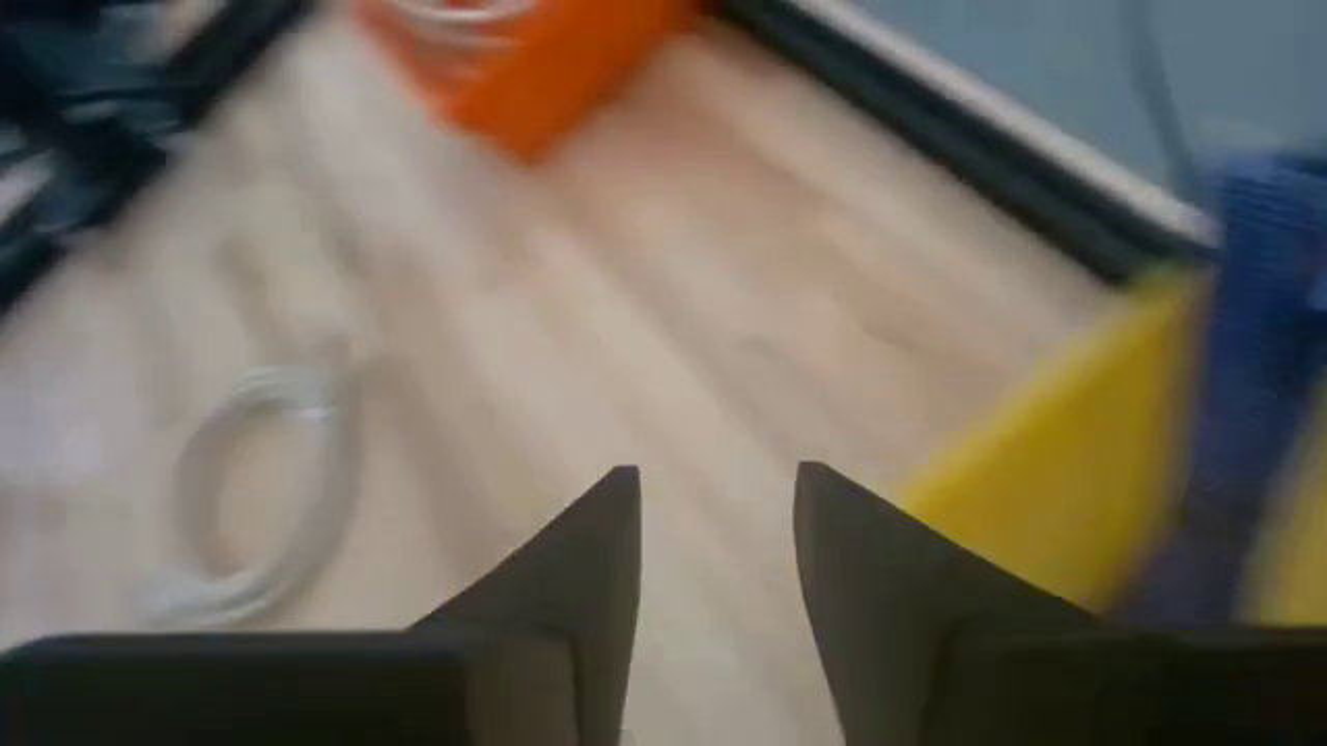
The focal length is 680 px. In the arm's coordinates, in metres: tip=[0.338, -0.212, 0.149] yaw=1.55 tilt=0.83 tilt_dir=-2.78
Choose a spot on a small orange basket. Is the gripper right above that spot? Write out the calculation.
Small orange basket: pixel (513, 90)
Where the gripper would land: (850, 583)
Gap right in the image: about -0.126 m
Gap up in the image: about 0.225 m
Image right, in the arm's axes = (cos(yaw), sin(yaw)) = (cos(1.55), sin(1.55)) = (0.021, 1.000)
Image up, in the arm's axes = (-sin(yaw), cos(yaw)) = (-1.000, 0.021)
Move = gap right * image right + gap up * image up = -0.126 * (0.021, 1.000) + 0.225 * (-1.000, 0.021) = (-0.228, -0.121) m
Target = tip + move = (0.338, -0.212) + (-0.228, -0.121) = (0.110, -0.333) m
Distance to move = sqrt((-0.228)^2 + (-0.121)^2) = 0.258 m
Lined up (within 0.02 m)? 0.258 >= 0.02, so no
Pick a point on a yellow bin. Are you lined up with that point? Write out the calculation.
Yellow bin: pixel (1048, 494)
Where the gripper would land: (850, 583)
Gap right in the image: about 0.061 m
Gap up in the image: about 0.016 m
Image right, in the arm's axes = (cos(yaw), sin(yaw)) = (cos(1.55), sin(1.55)) = (0.021, 1.000)
Image up, in the arm's axes = (-sin(yaw), cos(yaw)) = (-1.000, 0.021)
Move = gap right * image right + gap up * image up = 0.061 * (0.021, 1.000) + 0.016 * (-1.000, 0.021) = (-0.015, 0.061) m
Target = tip + move = (0.338, -0.212) + (-0.015, 0.061) = (0.323, -0.151) m
Distance to move = sqrt((-0.015)^2 + 0.061^2) = 0.063 m
Lined up (within 0.02 m)? 0.063 >= 0.02, so no
